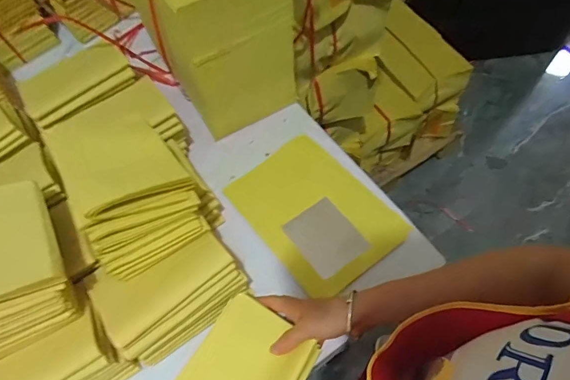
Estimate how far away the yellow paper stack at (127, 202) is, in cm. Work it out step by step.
Edges: (87, 110), (165, 257)
True span ≈ 19.8 cm
Apparent span = √((165 − 87)² + (257 − 110)²) = 166 px
Focal length ≈ 390 px
Distance from the camera = focal length × true span ÷ apparent span = 390 × 19.8 ÷ 166 = 46.5 cm
